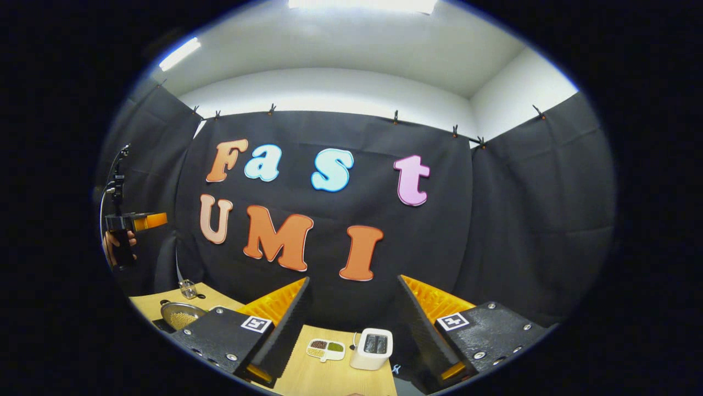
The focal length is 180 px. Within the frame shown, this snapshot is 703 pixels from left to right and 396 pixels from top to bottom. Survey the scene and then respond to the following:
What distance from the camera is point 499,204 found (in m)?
0.58

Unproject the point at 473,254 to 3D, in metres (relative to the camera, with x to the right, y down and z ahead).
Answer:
(0.577, 0.284, 0.653)

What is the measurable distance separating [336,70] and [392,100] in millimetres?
757

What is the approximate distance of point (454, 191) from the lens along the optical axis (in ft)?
2.29

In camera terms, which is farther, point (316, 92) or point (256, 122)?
point (316, 92)

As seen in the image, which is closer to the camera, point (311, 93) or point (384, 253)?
point (384, 253)

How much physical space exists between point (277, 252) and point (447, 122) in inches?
70.22

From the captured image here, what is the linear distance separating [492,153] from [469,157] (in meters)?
0.14

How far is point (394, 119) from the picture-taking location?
71.1cm

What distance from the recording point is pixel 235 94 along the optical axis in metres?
1.34

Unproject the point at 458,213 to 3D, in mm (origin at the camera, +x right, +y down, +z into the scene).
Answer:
(483, 56, 693)

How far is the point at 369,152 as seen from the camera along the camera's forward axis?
2.279 ft

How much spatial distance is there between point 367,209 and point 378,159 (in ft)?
0.76

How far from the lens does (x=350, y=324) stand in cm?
70.1

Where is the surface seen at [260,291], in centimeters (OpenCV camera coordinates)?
(-49.2, 54.1, 73.1)

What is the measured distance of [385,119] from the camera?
28.32 inches

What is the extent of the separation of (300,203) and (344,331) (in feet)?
2.63

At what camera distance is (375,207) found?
689 millimetres

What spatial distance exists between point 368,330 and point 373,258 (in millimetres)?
461

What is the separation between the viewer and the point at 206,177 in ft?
2.33

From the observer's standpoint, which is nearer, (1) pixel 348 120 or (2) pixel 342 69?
(1) pixel 348 120
